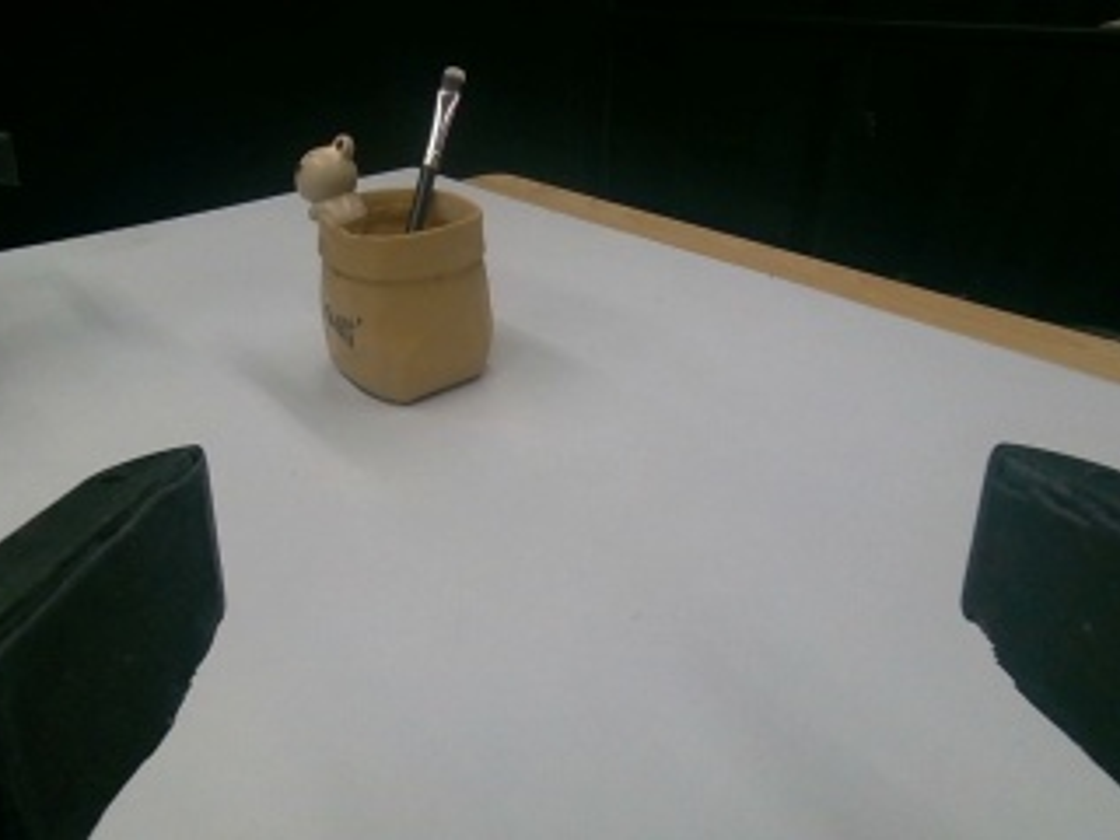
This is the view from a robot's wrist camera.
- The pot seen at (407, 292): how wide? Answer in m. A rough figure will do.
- 0.07 meters
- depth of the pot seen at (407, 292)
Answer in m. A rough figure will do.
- 0.32 meters
